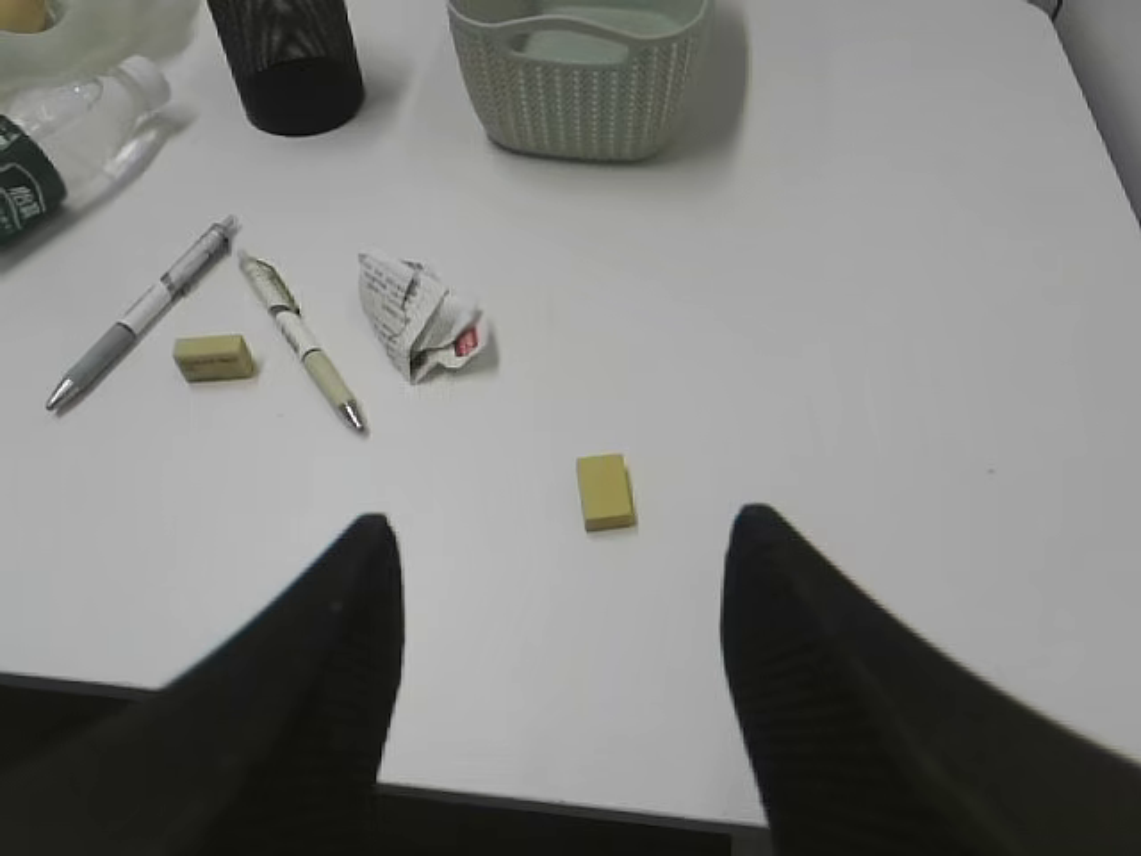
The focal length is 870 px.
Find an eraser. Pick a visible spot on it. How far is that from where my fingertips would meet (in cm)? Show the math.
Where the fingertips would meet: at (565, 578), depth ≈ 12.1 cm
Eraser: at (605, 491), depth ≈ 37.9 cm
Ahead = object depth - fingertip depth = 37.9 - 12.1 = 25.8 cm
Right of the fingertips ≈ 1.5 cm
Down from the fingertips ≈ 1.7 cm
Distance = √(ahead² + right² + down²) = √(25.8² + 1.5² + 1.7²) = 25.9 cm
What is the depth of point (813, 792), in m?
0.087
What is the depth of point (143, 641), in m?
0.354
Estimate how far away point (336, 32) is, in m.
0.529
